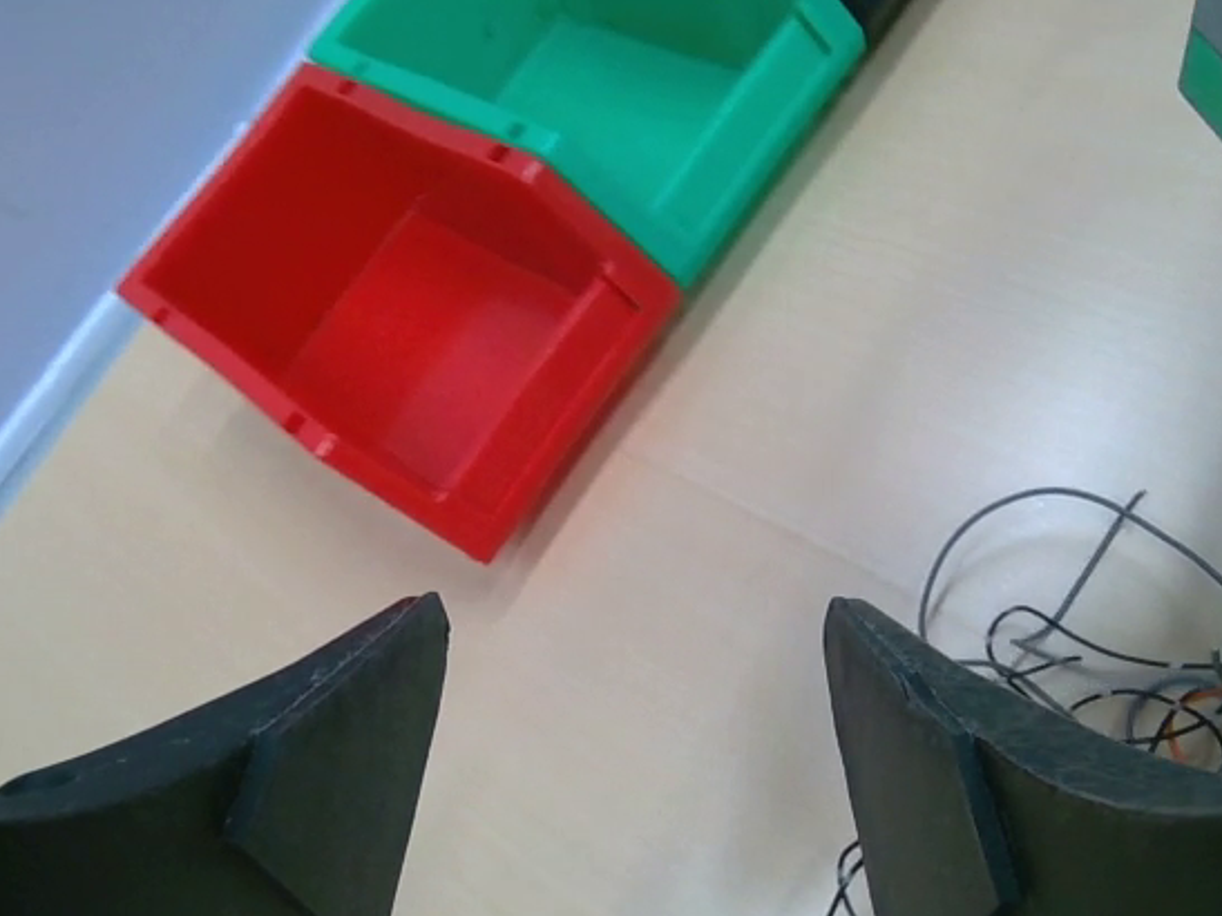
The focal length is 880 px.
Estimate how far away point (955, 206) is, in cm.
32.0
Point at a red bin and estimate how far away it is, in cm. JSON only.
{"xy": [385, 271], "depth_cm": 39.8}
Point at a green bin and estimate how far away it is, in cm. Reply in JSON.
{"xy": [664, 86], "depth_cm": 38.2}
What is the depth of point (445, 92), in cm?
30.9
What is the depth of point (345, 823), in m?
0.102
